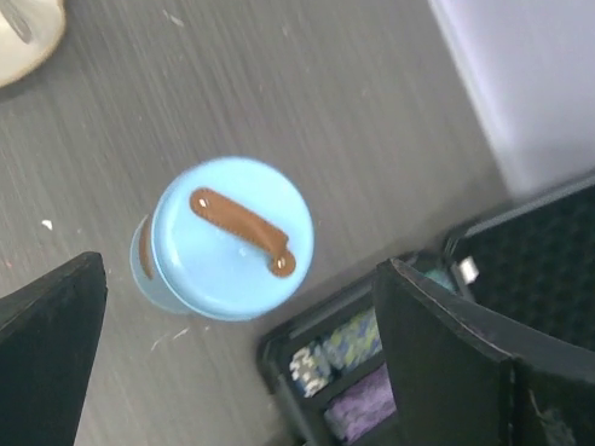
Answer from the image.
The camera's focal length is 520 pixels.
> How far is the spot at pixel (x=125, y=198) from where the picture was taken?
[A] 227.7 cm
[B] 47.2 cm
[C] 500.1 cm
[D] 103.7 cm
[B]
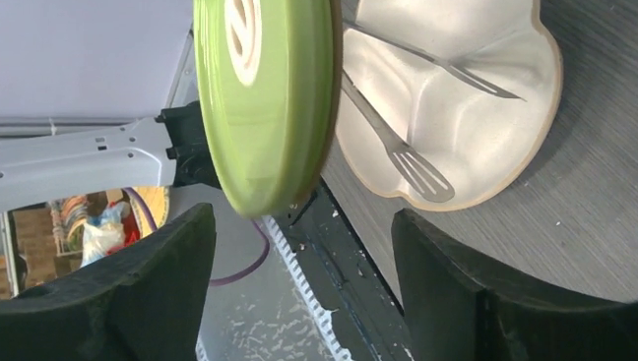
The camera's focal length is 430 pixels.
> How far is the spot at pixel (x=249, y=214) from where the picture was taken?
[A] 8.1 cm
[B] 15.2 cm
[B]
